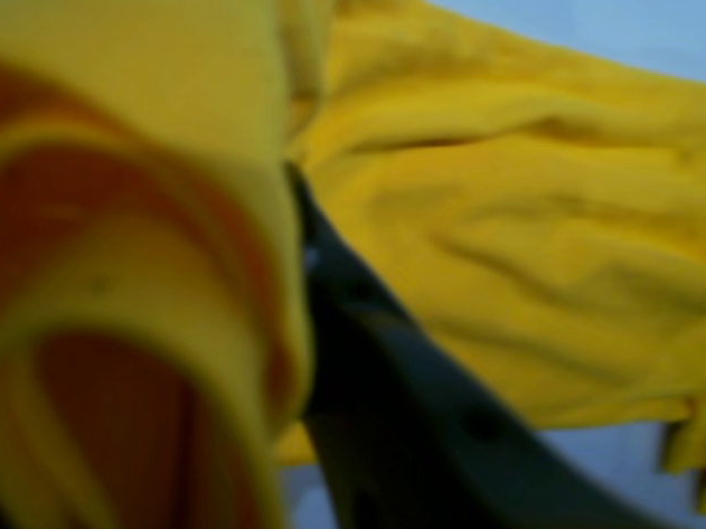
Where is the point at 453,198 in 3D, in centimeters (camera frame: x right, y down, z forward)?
(3.1, -2.2, 20.4)

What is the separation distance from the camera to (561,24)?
0.865ft

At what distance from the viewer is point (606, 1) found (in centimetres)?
27.8

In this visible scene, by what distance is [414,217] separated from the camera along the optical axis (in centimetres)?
20.0

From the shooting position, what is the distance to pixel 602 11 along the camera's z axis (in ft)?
0.910

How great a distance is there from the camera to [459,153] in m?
0.204

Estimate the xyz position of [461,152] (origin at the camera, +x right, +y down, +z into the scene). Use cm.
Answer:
(3.3, -3.6, 20.5)

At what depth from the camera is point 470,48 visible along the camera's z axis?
8.02 inches

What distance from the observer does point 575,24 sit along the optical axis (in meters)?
0.269

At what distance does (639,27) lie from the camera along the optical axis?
0.952 feet

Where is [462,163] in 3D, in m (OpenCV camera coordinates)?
(0.034, -0.033, 0.205)

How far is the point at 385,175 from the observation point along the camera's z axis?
0.633 feet
